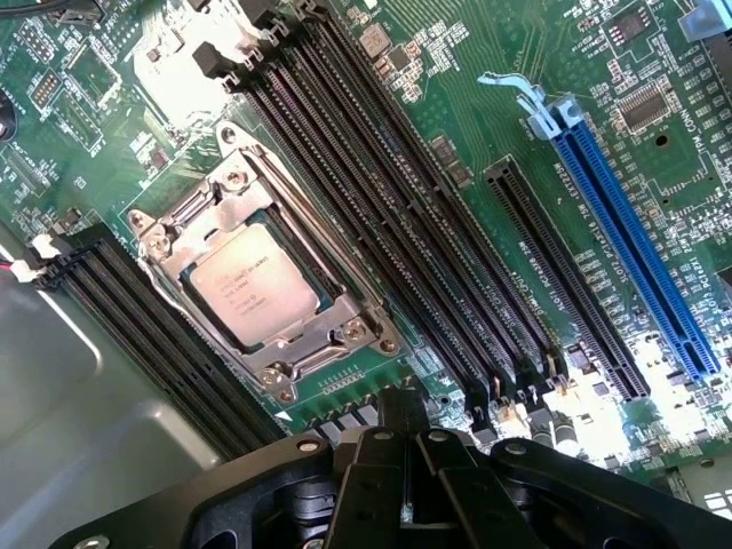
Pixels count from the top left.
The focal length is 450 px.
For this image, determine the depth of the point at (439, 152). 0.138 meters
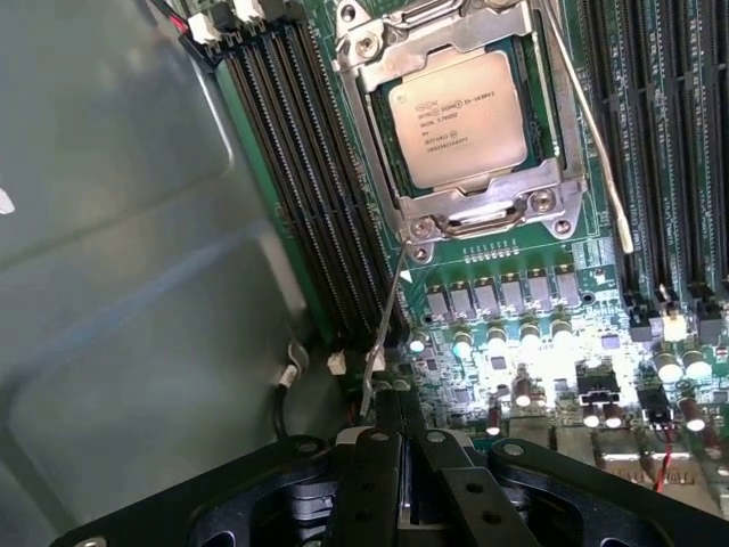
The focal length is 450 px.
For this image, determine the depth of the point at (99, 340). 0.126 meters
